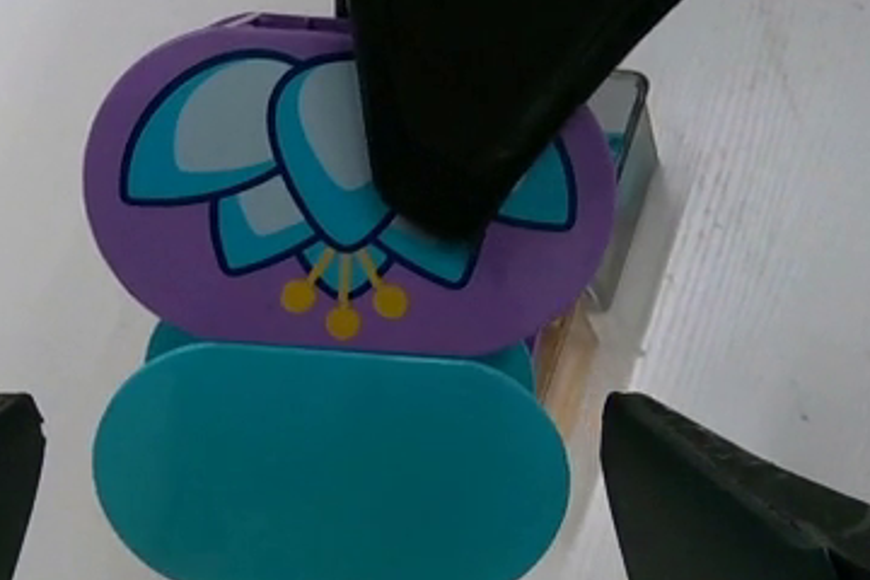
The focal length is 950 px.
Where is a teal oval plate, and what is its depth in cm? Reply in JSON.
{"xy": [378, 484], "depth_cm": 12.0}
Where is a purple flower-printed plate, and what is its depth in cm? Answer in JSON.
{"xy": [238, 213], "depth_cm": 11.2}
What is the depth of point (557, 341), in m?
0.38
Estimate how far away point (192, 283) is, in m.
0.11
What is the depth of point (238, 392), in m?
0.12
